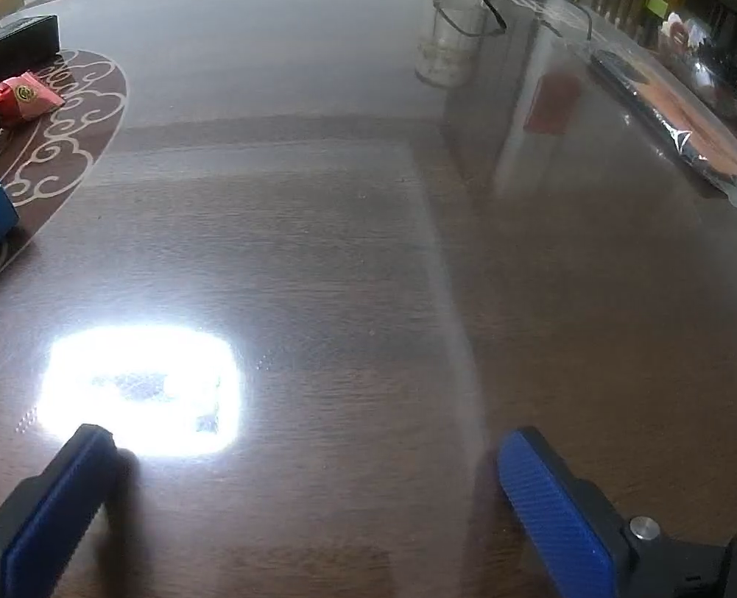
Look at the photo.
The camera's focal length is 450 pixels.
Could you tell me how far apart the spot at pixel (x=664, y=256) and the spot at pixel (x=216, y=12) really are (inches)? No need to be exact. Just the number.
Answer:
14
Could you tell me how far apart the spot at pixel (x=32, y=151) and the spot at pixel (x=110, y=115) really are (inches)? No need to be exact. Just the number.
Answer:
2
Could you tell me how far apart the spot at pixel (x=156, y=218) and the spot at pixel (x=519, y=452) really are (inches)? No need to be exact. Just the number.
Answer:
6
From where the camera stands, is the spot at pixel (x=519, y=452) or the spot at pixel (x=664, y=256) closer?
Answer:
spot at pixel (x=519, y=452)
How much farther off is the spot at pixel (x=216, y=12) than the spot at pixel (x=110, y=115) (inches)? No need to be exact. Just the number.
Answer:
4
the depth at the spot at pixel (x=324, y=519) (inches)? No need to be exact. Just the number.
Answer:
4
the camera and the spot at pixel (x=156, y=218) less than 14 inches apart? Return a boolean.
Answer:
true
In this picture, how far from the camera is the spot at pixel (x=32, y=151) (inches)? No need to be exact. Just the number.
Answer:
7
